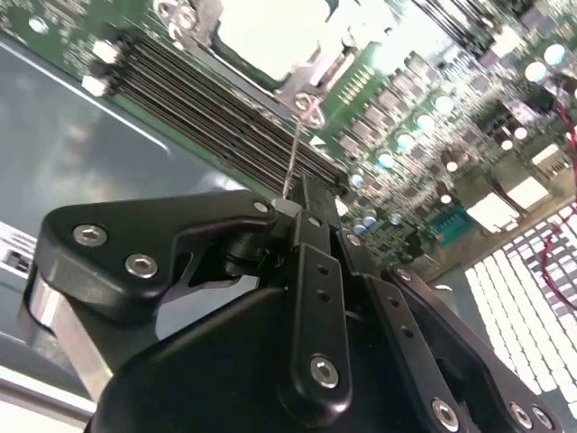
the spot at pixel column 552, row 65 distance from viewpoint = 169 mm
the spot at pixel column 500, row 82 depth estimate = 179 mm
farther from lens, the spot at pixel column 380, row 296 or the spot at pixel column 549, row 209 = the spot at pixel column 549, row 209
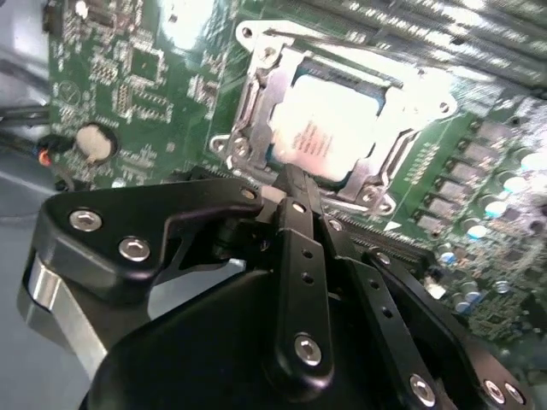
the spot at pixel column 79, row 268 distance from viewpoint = 69 mm
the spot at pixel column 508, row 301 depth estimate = 198 mm
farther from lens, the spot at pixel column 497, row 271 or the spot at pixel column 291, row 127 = the spot at pixel column 497, row 271
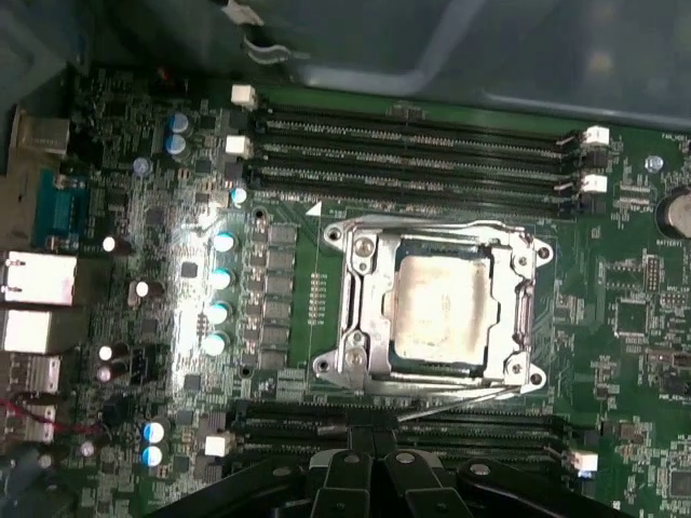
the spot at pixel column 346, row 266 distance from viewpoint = 182 mm
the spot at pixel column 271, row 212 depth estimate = 184 mm
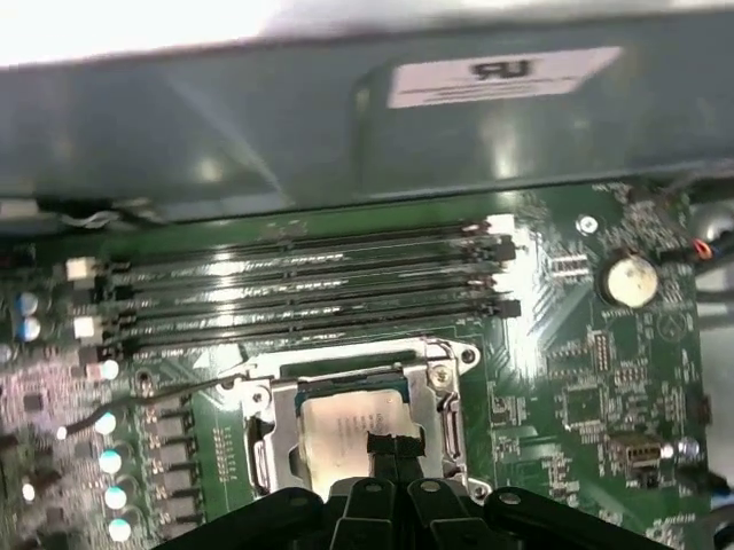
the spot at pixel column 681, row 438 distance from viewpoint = 187 mm
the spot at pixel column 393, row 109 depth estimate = 76 mm
